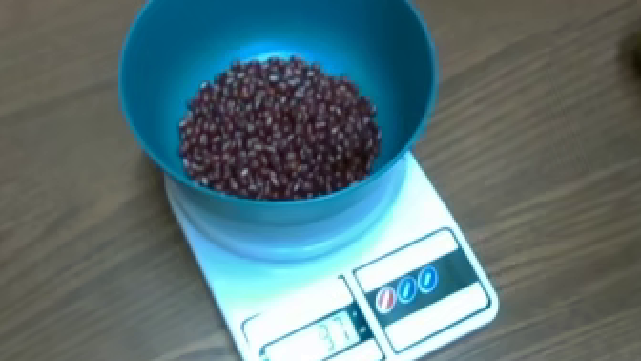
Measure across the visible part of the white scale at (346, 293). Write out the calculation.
True span ≈ 15.0 cm
Edges: (218, 305), (439, 201)
Apparent span = √((439 − 218)² + (305 − 201)²) = 244 px
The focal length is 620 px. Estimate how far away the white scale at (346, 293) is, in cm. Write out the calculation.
Depth = focal length × true span ÷ apparent span = 620 × 15.0 ÷ 244 = 38.1 cm
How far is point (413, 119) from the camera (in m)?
0.34
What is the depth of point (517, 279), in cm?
39.1
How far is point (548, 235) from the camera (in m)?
0.40
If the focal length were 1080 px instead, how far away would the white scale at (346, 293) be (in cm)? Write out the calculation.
Depth = focal length × true span ÷ apparent span = 1080 × 15.0 ÷ 244 = 66.4 cm
